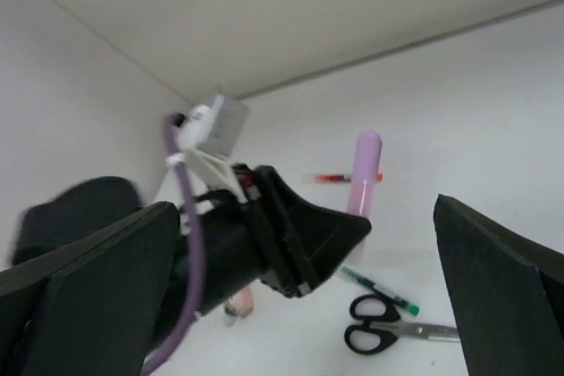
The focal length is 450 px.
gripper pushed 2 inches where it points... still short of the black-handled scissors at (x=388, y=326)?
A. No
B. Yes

B

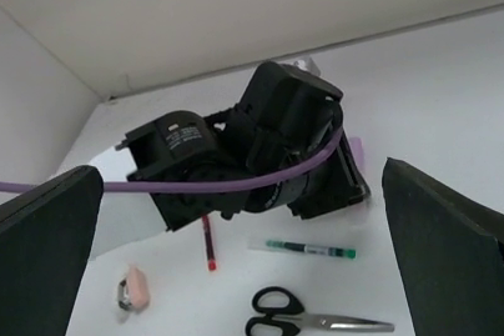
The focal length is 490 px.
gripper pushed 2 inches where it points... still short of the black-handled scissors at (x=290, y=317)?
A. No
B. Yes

B

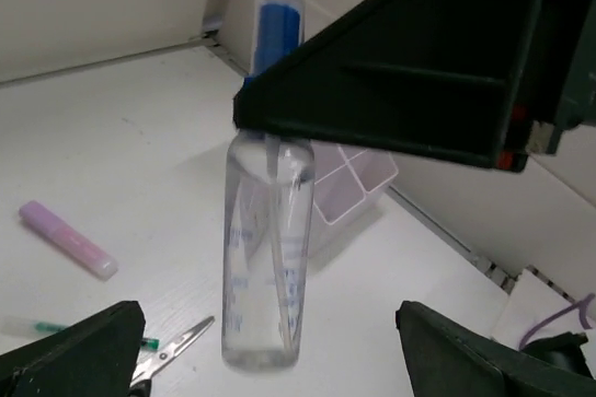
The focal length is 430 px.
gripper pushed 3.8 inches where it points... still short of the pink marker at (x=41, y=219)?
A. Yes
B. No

A

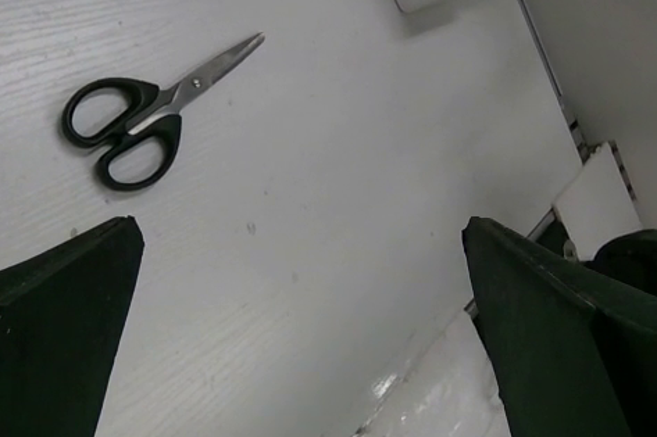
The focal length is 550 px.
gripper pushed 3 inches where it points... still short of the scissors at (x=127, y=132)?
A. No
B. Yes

B

